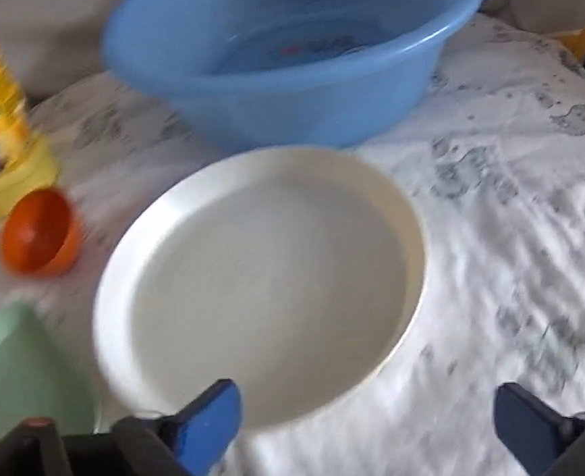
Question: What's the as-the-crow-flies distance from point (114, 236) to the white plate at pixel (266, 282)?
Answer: approximately 12.9 cm

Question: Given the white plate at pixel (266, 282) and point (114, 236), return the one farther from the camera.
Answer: point (114, 236)

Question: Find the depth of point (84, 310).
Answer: approximately 30.2 cm

